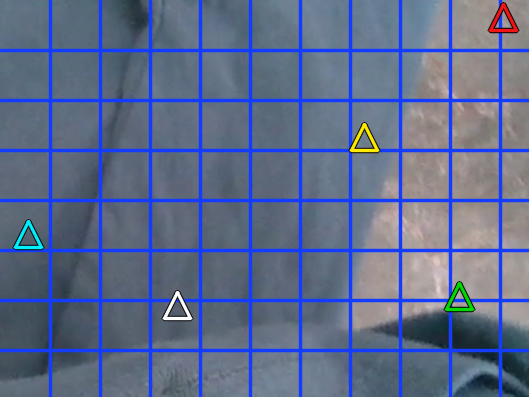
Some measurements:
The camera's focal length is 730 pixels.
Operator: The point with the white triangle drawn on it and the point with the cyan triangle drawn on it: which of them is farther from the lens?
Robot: The point with the white triangle drawn on it
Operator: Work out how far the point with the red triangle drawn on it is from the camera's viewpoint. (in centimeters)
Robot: 38.1 cm
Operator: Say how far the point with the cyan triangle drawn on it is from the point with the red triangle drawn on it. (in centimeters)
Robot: 26.1 cm
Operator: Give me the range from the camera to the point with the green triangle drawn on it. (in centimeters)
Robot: 36.9 cm
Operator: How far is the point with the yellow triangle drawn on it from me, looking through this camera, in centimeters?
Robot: 32.5 cm
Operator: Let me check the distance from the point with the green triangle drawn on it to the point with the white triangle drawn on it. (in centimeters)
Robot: 15.9 cm
